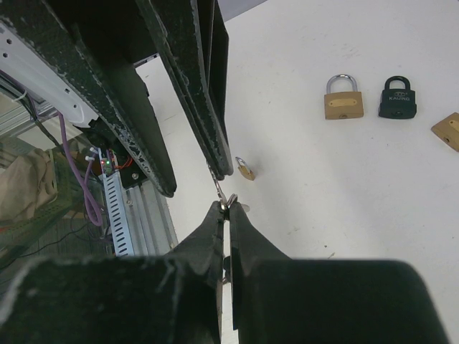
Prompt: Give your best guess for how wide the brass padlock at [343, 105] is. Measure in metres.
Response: 0.066

